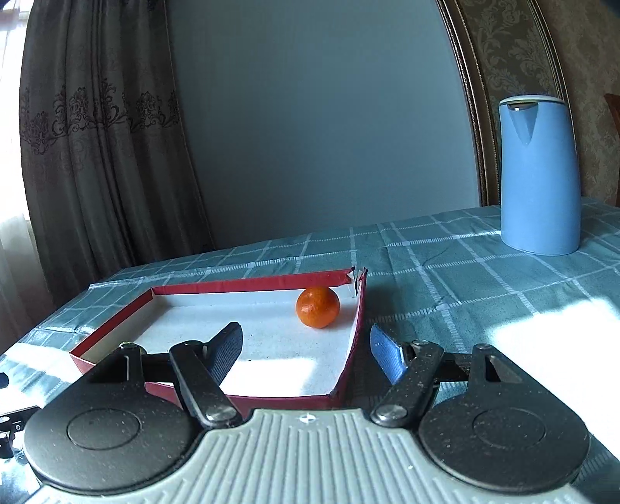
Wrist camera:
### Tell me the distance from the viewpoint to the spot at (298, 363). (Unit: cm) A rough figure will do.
25 centimetres

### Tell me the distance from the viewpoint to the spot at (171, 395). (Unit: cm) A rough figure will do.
17 centimetres

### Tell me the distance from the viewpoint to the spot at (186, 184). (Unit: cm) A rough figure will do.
132 centimetres

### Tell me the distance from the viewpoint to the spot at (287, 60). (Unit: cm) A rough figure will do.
98 centimetres

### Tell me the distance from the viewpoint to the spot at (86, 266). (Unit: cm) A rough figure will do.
83 centimetres

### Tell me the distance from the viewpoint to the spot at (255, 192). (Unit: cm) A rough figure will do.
125 centimetres

